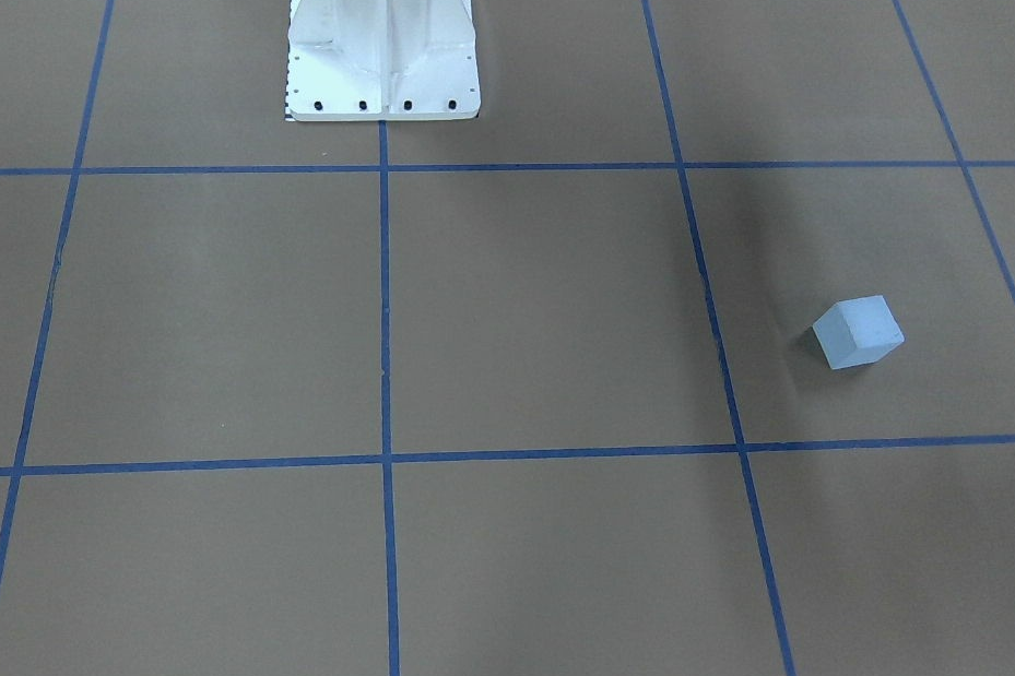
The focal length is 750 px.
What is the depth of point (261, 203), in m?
0.966
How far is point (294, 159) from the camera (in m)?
1.001
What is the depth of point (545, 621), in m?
0.770
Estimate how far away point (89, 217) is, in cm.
93.5
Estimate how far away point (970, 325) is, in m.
0.935
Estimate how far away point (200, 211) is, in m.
0.958
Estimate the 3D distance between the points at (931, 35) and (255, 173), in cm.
103.6
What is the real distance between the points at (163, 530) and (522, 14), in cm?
87.6
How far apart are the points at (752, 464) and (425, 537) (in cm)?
37.8
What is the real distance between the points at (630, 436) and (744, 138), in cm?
49.0
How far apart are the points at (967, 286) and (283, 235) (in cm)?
87.4
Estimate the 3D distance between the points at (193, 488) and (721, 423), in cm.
59.8
